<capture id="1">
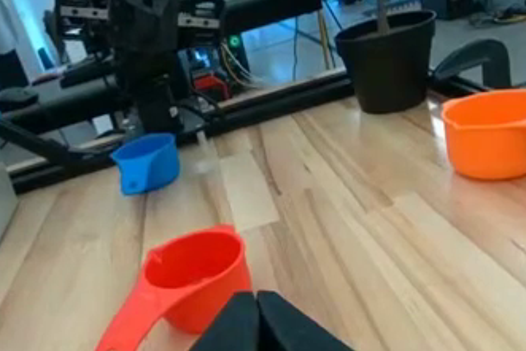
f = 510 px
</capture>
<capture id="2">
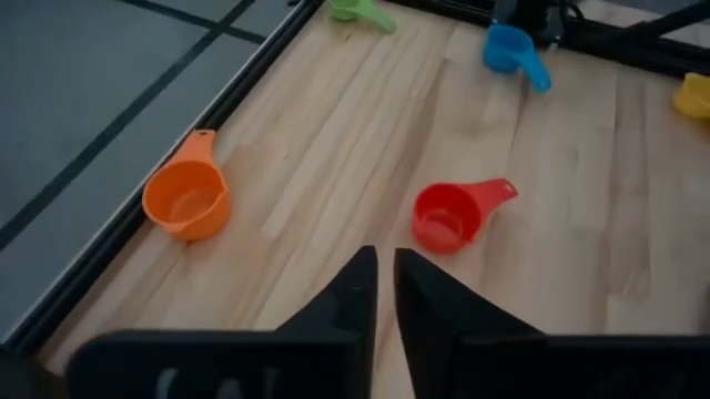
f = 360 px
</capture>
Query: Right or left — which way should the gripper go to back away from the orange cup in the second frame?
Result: Right.
